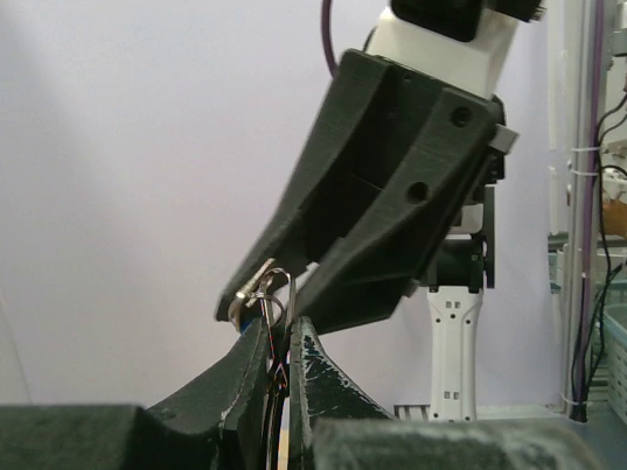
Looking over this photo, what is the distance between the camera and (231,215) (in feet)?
2.54

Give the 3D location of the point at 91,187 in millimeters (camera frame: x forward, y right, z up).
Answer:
(787, -387, 83)

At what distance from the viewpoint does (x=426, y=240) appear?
0.19 meters

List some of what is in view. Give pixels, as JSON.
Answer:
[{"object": "thin silver keyring", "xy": [278, 283]}]

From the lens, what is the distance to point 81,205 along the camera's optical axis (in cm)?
79.6

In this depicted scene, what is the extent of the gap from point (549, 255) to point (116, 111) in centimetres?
76.4

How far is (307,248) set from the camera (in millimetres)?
193

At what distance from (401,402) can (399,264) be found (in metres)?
0.71

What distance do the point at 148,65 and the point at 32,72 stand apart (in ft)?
0.67

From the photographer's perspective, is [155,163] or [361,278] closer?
[361,278]

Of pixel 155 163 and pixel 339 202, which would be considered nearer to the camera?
pixel 339 202

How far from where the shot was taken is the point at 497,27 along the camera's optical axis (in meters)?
0.18

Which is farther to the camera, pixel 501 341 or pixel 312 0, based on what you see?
pixel 501 341

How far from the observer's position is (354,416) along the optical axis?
0.238 feet

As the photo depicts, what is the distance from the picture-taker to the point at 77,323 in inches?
33.44

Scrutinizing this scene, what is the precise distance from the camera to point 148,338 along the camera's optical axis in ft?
2.75

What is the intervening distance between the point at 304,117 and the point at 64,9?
16.59 inches

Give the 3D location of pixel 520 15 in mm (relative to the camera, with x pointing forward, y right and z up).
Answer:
(178, 80, 85)
